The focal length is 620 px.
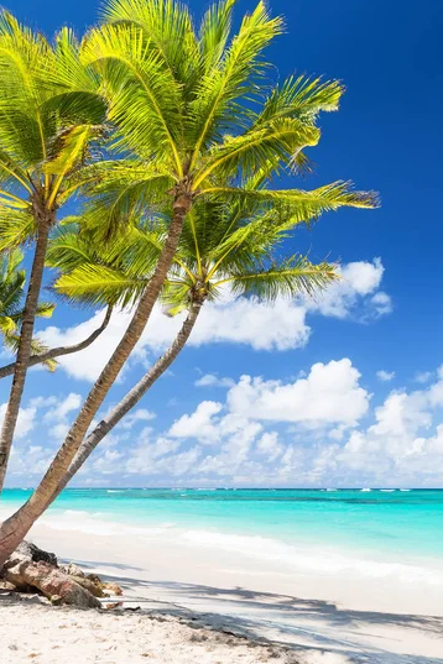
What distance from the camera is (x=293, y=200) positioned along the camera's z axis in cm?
813

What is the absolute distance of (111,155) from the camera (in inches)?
310

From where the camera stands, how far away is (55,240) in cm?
1076

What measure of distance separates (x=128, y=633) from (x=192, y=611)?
2.08 m

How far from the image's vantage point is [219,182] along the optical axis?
26.8 feet

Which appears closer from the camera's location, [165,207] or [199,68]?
[199,68]

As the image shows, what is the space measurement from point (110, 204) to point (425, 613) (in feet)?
24.3

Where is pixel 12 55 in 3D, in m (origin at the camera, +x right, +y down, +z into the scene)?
(-2.34, -3.11, 6.93)

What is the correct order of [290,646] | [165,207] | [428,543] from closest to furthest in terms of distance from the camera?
[290,646], [165,207], [428,543]

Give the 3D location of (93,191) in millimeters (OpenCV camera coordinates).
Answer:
(-1636, -1805, 7926)

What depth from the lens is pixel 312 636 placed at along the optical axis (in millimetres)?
6206

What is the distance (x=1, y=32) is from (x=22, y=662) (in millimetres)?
6352

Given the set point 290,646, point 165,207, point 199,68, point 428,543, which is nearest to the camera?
point 290,646

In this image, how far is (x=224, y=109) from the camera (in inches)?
290

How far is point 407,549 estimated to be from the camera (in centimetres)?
1815

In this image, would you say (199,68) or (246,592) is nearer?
(199,68)

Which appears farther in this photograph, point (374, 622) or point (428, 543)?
point (428, 543)

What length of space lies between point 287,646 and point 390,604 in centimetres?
542

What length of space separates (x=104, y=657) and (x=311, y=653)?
164 cm

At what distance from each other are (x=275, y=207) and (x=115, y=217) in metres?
2.28

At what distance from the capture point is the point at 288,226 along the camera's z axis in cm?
991

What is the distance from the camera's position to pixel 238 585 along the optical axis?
36.6 feet

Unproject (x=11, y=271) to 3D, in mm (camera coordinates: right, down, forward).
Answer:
(-4982, -1446, 14813)
